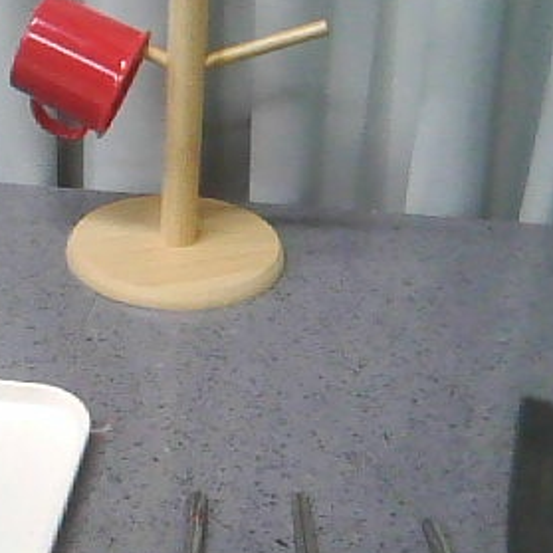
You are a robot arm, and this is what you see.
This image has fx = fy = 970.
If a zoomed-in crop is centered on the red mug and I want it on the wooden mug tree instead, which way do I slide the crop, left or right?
Right.

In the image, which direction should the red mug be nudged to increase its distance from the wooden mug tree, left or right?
Left.

